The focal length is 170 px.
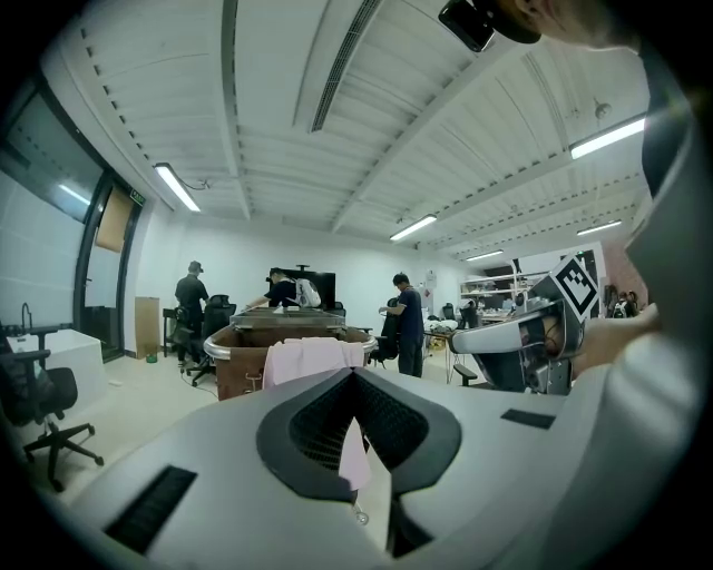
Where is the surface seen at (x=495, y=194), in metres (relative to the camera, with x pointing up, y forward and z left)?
(1.446, 2.074, -2.300)

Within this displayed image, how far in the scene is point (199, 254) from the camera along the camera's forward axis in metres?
2.572

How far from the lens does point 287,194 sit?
264.3cm

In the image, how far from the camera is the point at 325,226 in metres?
3.796

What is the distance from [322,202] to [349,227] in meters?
1.160

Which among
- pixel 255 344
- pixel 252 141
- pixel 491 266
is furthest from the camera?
pixel 491 266

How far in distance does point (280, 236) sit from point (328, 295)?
1.632m

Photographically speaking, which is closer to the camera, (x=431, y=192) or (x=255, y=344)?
(x=255, y=344)

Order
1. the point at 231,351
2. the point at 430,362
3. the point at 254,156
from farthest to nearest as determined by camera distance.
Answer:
the point at 430,362 > the point at 254,156 > the point at 231,351

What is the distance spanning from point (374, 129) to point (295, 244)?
2.652 metres

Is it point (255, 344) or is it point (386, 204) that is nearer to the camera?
point (255, 344)

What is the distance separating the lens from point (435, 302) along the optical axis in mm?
4524

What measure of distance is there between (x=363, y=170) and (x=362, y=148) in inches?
16.49

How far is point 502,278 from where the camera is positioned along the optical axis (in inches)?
171.17

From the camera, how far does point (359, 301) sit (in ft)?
12.817

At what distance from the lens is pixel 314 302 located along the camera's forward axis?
2232mm

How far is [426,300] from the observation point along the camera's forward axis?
4.384 meters

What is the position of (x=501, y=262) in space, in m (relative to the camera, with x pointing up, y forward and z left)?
(0.668, 4.419, -4.807)

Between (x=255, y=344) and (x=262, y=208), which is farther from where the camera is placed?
(x=262, y=208)

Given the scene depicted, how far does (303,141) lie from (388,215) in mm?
2218

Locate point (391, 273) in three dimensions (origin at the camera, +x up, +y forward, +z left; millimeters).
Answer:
(249, 4394, -995)

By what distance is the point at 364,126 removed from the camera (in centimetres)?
141.0

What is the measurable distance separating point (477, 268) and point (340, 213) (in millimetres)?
4973
